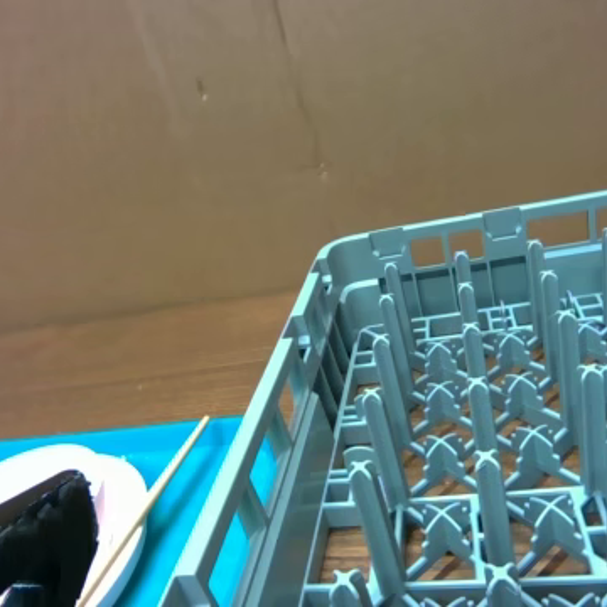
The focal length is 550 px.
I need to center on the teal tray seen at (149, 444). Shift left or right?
left
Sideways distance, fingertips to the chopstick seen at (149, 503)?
left: 12.4 centimetres
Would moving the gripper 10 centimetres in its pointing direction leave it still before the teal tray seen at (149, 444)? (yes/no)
yes
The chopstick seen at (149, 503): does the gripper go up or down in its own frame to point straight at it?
down
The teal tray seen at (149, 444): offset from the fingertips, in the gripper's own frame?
left: 16.2 centimetres, then down: 21.0 centimetres, then forward: 27.2 centimetres
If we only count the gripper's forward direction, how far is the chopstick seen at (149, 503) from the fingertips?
17.6 centimetres
